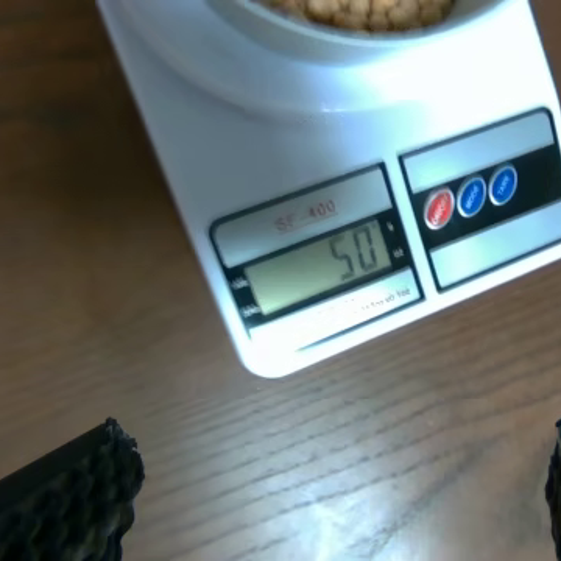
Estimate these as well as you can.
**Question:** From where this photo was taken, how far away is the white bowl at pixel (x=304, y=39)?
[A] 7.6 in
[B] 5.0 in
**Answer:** [B] 5.0 in

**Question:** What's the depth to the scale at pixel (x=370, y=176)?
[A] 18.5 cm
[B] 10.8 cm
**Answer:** [A] 18.5 cm

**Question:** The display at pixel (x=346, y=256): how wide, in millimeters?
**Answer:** 18 mm.

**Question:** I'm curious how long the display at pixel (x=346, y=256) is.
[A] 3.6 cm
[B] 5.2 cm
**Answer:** [B] 5.2 cm

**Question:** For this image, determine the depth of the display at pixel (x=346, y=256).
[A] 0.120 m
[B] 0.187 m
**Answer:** [B] 0.187 m

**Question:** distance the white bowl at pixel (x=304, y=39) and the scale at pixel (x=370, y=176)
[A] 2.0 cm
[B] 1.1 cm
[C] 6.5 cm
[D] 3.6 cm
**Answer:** [C] 6.5 cm

